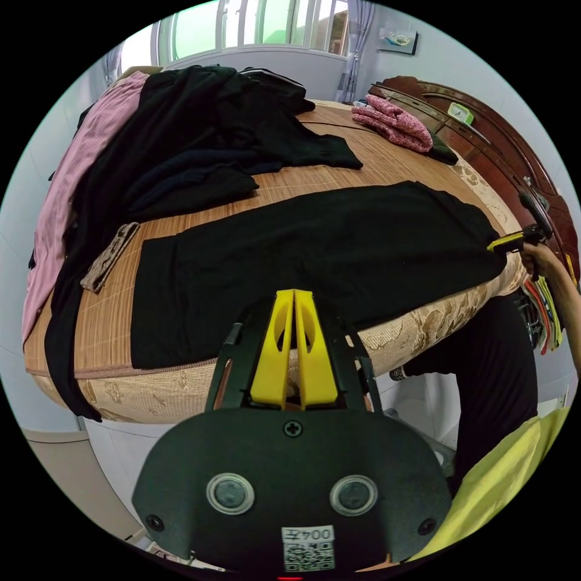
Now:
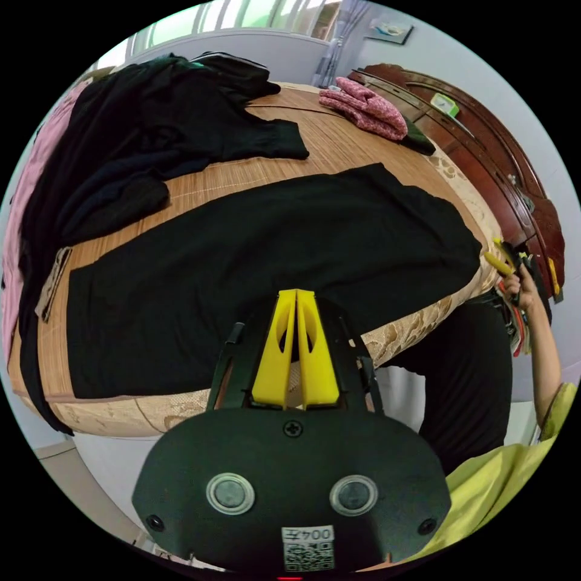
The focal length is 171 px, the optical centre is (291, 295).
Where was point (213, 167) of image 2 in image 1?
[287, 170]
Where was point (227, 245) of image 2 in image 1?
[325, 227]
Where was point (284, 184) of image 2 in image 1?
[352, 190]
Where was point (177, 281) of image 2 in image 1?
[285, 250]
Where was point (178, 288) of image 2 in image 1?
[287, 256]
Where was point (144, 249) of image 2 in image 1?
[243, 224]
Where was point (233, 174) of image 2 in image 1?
[307, 177]
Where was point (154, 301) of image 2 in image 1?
[261, 265]
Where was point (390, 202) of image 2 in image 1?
[431, 205]
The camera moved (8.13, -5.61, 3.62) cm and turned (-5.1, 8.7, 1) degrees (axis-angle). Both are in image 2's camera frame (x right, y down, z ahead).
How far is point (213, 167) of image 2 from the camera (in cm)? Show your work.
Match in image 1: (287, 170)
Lens distortion: too large to triangulate
Depth by eye ≈ 23.0 cm
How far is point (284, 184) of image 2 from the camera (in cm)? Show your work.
Match in image 1: (352, 190)
Lens distortion: too large to triangulate
Depth by eye ≈ 22.4 cm
